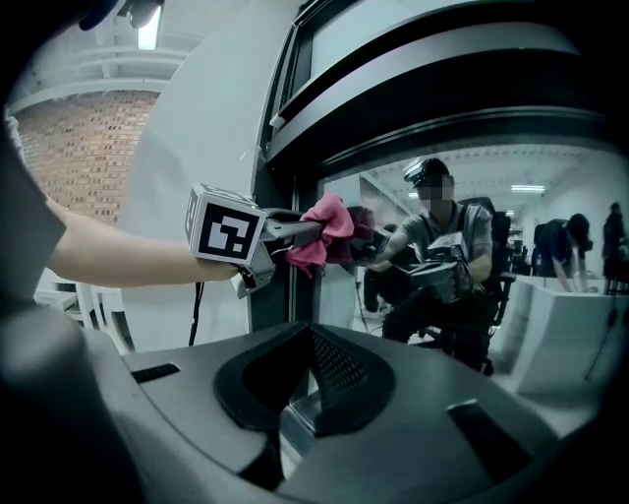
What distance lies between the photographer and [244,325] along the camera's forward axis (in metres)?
0.29

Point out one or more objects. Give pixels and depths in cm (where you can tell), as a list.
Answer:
- glass (550, 196)
- cloth (334, 217): 22.2 cm

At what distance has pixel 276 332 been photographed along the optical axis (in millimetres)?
88

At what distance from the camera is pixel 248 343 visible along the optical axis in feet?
0.23

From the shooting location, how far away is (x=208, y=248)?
128 millimetres

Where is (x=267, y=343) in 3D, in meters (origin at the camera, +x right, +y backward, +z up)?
(-0.025, -0.072, -0.052)

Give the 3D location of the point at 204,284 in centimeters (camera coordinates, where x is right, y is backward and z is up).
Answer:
(-20.9, -24.4, -6.9)

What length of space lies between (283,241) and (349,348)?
6.29 inches

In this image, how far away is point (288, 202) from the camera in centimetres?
33.6

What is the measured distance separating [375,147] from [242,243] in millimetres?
241

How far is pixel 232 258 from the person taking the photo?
5.76 inches

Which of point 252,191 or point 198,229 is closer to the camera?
point 198,229

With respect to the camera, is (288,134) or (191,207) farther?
(288,134)

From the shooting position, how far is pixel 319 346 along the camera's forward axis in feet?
0.29

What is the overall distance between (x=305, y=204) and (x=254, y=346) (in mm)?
331

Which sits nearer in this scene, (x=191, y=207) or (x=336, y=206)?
(x=191, y=207)

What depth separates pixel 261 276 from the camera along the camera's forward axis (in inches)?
8.11

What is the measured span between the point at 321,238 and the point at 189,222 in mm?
190
